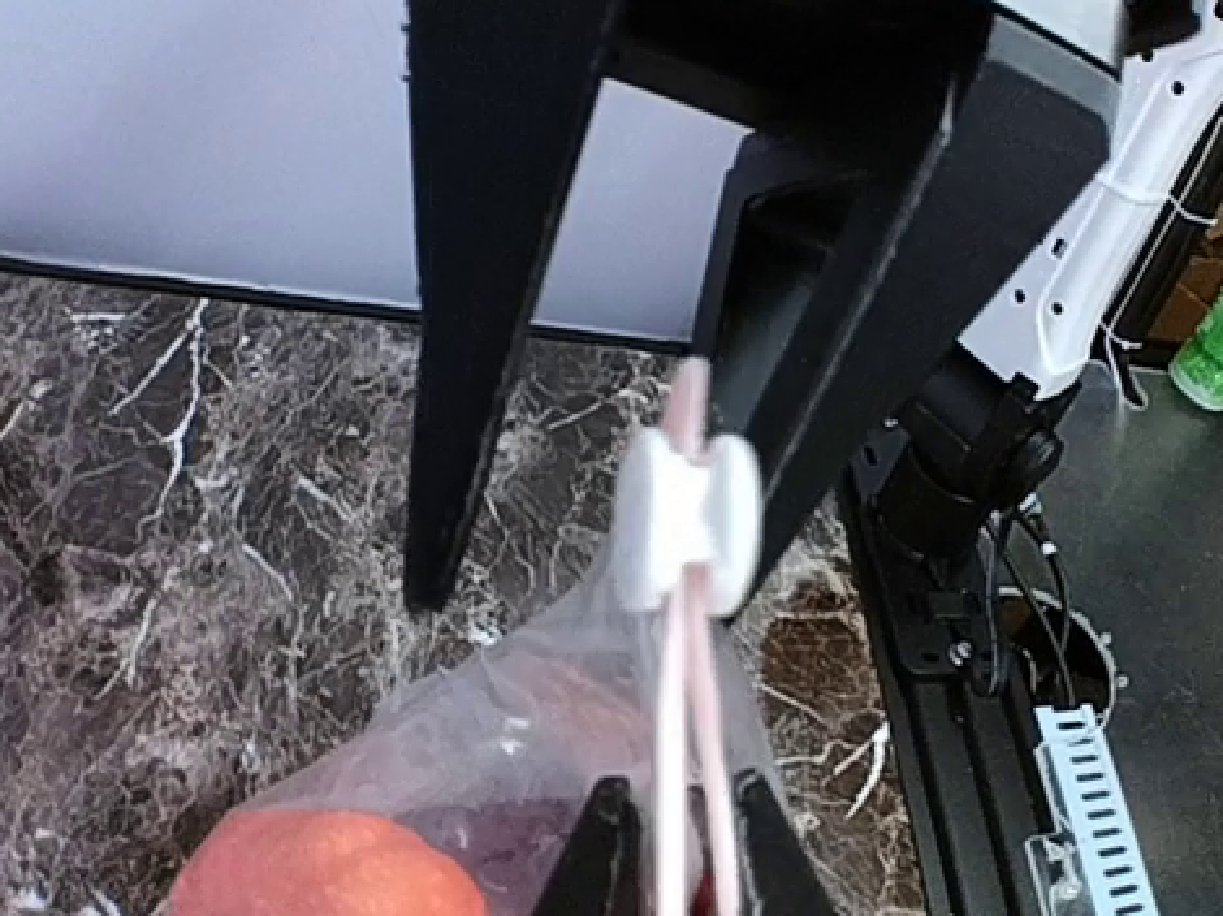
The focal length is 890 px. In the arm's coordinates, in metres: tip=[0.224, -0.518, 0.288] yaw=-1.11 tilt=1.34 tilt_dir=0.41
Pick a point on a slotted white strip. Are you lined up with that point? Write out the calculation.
Slotted white strip: at (1078, 763)
Where the gripper would land if it went straight down: (682, 810)
Error right in the image: about 0.270 m
Error up in the image: about 0.139 m
Image right, in the arm's axes = (cos(yaw), sin(yaw)) = (cos(-1.11), sin(-1.11)) = (0.445, -0.896)
Image up, in the arm's axes = (-sin(yaw), cos(yaw)) = (0.896, 0.445)
Move = error right * image right + error up * image up = 0.270 * (0.445, -0.896) + 0.139 * (0.896, 0.445) = (0.245, -0.180) m
Target = tip + move = (0.224, -0.518) + (0.245, -0.180) = (0.469, -0.698) m
Distance to move = sqrt(0.245^2 + (-0.180)^2) = 0.304 m
Lined up (within 0.02 m)? 0.304 >= 0.02, so no
